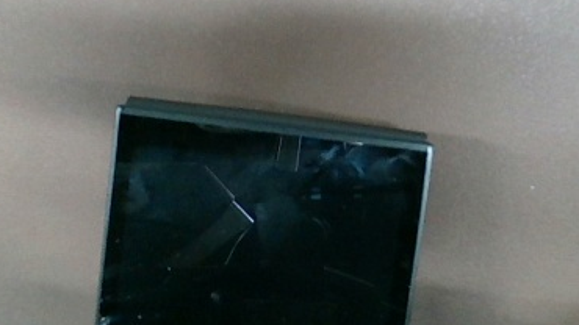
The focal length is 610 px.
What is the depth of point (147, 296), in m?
0.138
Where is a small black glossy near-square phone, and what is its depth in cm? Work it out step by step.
Pixel: (265, 230)
Endpoints: (102, 273), (407, 315)
Span in the image = √((407 − 102)² + (315 − 273)²) = 308 px
Actual span ≈ 7.0 cm
Distance from the camera = focal length × actual span / span in the image = 610 × 7.0 / 308 = 13.9 cm
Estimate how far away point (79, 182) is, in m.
0.170
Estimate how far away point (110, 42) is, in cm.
15.9
